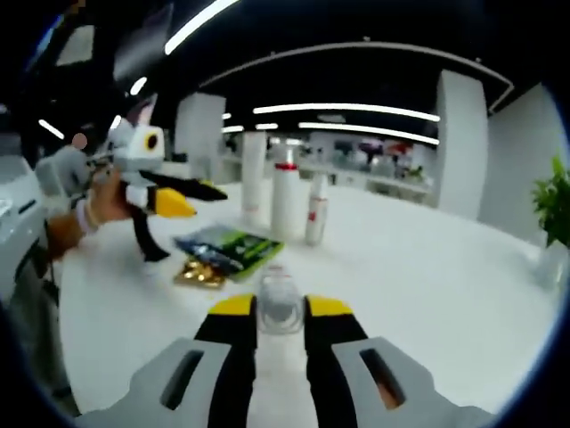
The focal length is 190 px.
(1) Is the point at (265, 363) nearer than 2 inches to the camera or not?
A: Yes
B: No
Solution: B: No
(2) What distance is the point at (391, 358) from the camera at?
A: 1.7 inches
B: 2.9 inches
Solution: A: 1.7 inches
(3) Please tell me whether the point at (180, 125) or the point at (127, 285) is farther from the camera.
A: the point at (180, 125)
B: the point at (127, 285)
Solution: A: the point at (180, 125)
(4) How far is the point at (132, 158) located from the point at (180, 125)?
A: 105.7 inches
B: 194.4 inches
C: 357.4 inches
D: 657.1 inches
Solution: B: 194.4 inches
